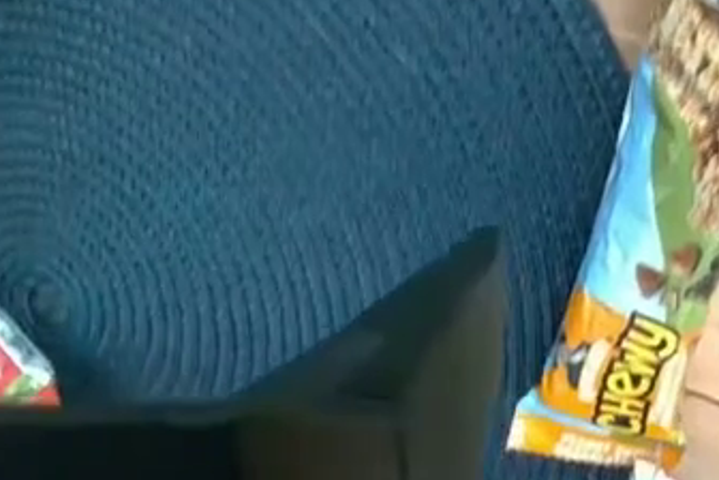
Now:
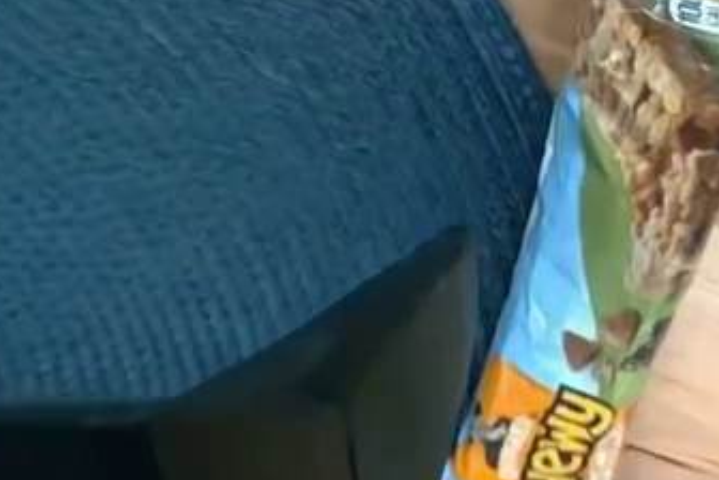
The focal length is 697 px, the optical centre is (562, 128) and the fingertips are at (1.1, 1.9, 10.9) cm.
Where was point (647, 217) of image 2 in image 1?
[706, 164]
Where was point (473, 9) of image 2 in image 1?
[568, 5]
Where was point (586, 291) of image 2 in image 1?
[656, 229]
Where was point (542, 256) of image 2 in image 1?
[619, 201]
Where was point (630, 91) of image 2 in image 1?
[692, 61]
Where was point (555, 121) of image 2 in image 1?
[631, 91]
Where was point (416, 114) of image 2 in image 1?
[518, 92]
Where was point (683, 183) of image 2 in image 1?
out of view
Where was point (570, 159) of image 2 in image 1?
[644, 119]
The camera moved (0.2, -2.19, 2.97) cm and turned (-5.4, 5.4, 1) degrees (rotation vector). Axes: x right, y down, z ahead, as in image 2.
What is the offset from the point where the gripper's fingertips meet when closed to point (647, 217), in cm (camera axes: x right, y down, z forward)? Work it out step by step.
In image 1: (706, 164)
Lens distortion: small
With the camera's turn undone = (706, 164) rotated by (5.4, -5.4, -1) degrees = (639, 96)
Parallax in y = 96 − 217 = -121 px
Pixels from centre = 96 − 128 = -32 px
Depth = (focal length × move down − pixels from centre × move ahead) ÷ parallax = (697 × (-2.19) − (-32) × 2.97) ÷ (-121) = (-1526.43 − (-95.04)) ÷ (-121) = -1431.39 ÷ (-121) = 11.8 cm
Right of the camera = (x − centre x) × depth ÷ focal length = (647 − 562) × 11.8 ÷ 697 = 1.4 cm
Down from the camera = (y − centre y) × depth ÷ focal length = (217 − 128) × 11.8 ÷ 697 = 1.5 cm
Offset = (right, down, depth) − fingertips = (1.4, 1.5, 11.8) − (1.1, 1.9, 10.9) = (0.3, -0.4, 0.9) cm
Between the fingers? maybe
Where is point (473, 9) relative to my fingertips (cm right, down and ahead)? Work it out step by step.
In image 1: (568, 5)
Lens distortion: small
With the camera's turn undone = (568, 5) rotated by (5.4, -5.4, -1) degrees = (499, -64)
Parallax in y = -64 − 9 = -73 px
Pixels from centre = -64 − 128 = -192 px
Depth = (focal length × move down − pixels from centre × move ahead) ÷ parallax = (697 × (-2.19) − (-192) × 2.97) ÷ (-73) = (-1526.43 − (-570.24)) ÷ (-73) = -956.19 ÷ (-73) = 13.1 cm
Right of the camera = (x − centre x) × depth ÷ focal length = (473 − 562) × 13.1 ÷ 697 = -1.7 cm
Down from the camera = (y − centre y) × depth ÷ focal length = (9 − 128) × 13.1 ÷ 697 = -2.2 cm
Offset = (right, down, depth) − fingertips = (-1.7, -2.2, 13.1) − (1.1, 1.9, 10.9) = (-2.8, -4.1, 2.2) cm
Between the fingers? no
